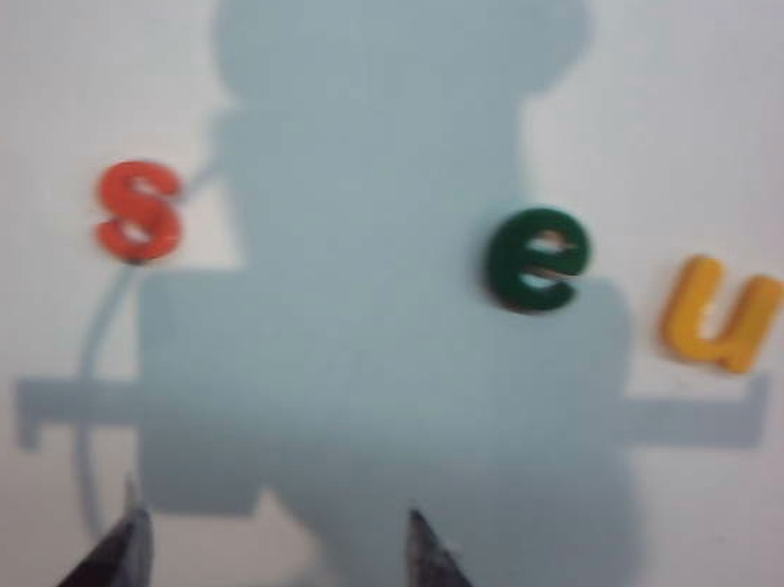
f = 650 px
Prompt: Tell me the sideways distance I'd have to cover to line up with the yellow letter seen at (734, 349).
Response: 10.0 centimetres right

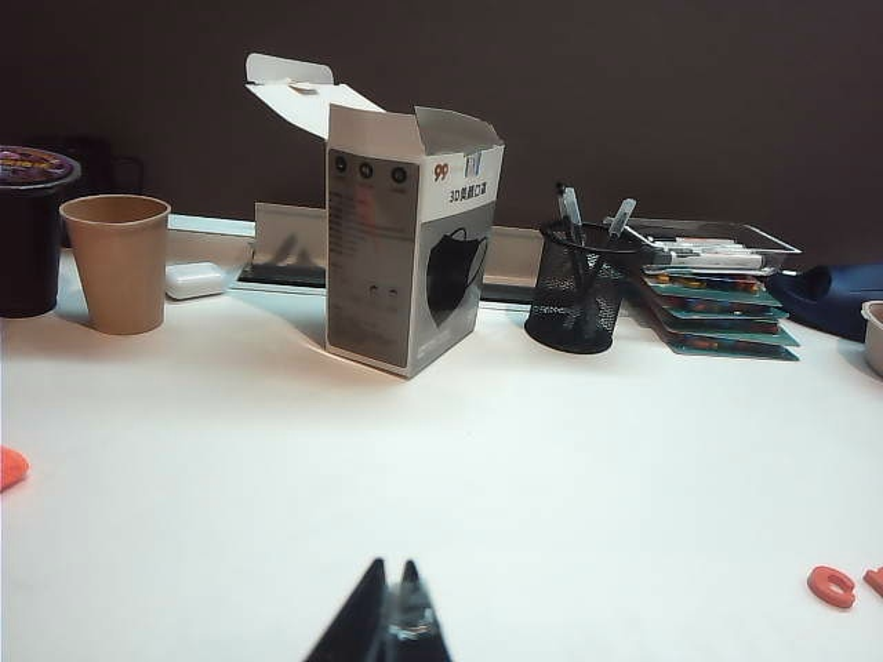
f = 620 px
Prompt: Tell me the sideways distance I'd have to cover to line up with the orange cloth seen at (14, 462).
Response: 22.5 centimetres left

